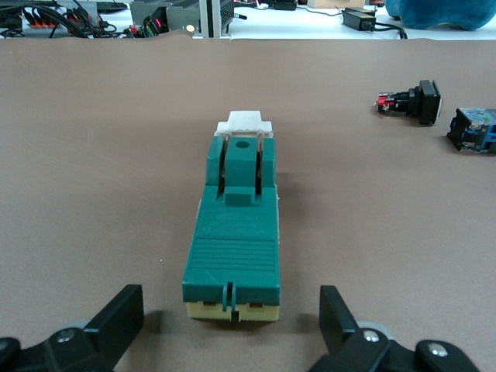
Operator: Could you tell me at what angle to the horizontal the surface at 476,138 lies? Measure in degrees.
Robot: about 87 degrees
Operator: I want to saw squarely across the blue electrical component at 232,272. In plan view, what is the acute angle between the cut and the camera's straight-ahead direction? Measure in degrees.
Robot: about 87 degrees
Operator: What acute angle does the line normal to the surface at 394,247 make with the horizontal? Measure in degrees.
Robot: about 90 degrees
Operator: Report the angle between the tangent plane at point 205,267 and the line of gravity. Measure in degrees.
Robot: about 88 degrees
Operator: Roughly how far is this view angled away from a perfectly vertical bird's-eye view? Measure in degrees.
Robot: about 53 degrees
